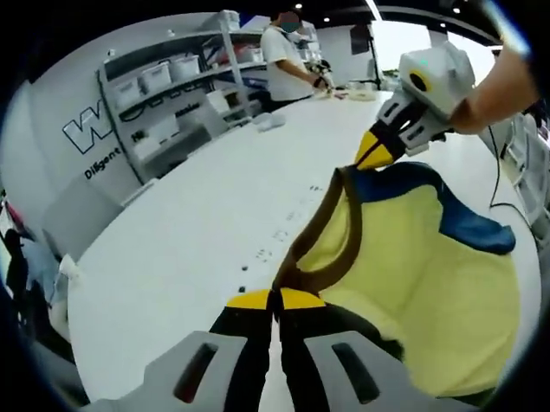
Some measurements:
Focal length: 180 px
Going straight from the white bench located at 197,223 to the spot at 155,230 covers 13.0cm.
Between the white bench located at 197,223 and the spot at 218,350, the more distant from the lens is the white bench located at 197,223.
Between the spot at 185,185 and the spot at 364,93, the distance is 131.0cm.
